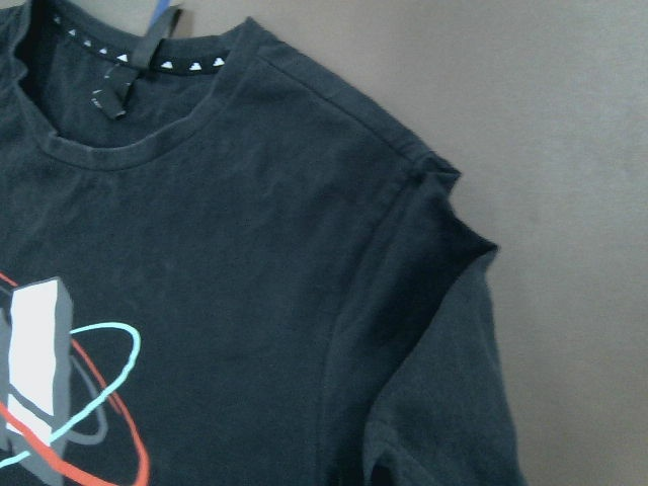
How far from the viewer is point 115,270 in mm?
297

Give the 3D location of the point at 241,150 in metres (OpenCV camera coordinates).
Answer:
(-0.052, -0.056, 0.288)

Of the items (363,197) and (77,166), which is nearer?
(363,197)

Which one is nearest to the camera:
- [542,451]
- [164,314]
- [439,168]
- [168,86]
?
[542,451]

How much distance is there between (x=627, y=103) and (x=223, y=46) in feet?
0.774

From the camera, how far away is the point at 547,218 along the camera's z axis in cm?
23.6

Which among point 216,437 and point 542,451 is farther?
point 216,437

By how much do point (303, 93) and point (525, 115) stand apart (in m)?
0.126

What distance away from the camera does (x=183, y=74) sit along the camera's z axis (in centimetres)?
31.2

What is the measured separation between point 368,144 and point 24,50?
0.920 feet

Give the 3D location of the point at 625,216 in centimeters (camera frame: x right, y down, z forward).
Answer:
(14.5, -1.2, 22.7)

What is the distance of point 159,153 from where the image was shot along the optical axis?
0.301 m

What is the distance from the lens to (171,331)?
0.271 metres

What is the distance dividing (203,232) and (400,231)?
116mm

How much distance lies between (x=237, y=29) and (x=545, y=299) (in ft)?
0.801

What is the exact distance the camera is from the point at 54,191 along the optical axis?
32.4cm

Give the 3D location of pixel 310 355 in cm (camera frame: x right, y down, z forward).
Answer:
(-0.8, 6.0, 24.7)

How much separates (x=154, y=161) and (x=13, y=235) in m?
0.121

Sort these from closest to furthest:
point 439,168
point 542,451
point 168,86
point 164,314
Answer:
point 542,451, point 439,168, point 164,314, point 168,86

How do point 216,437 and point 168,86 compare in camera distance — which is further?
point 168,86

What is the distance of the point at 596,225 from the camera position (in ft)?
0.753

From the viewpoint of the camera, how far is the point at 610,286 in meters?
0.223

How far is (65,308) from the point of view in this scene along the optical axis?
30.3 cm
